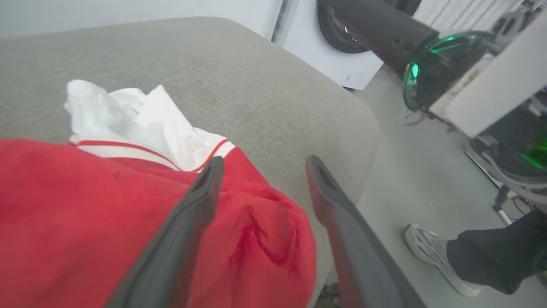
depth from camera for the point at x=171, y=110
[centimetres] Leave out the unit. -> 21.3
Does the point at x=238, y=93 lie farther from the camera than the point at x=176, y=37? Yes or no? -> No
between the point at x=270, y=179 and the point at x=263, y=85 which is further from camera -> point at x=263, y=85
Can you tell how far the point at x=208, y=83 is from the camera? [centimetres] Leave out the unit. -> 30.5
distance the point at x=263, y=85 and the point at x=270, y=179
[centimetres] Leave out the unit. -> 18.5
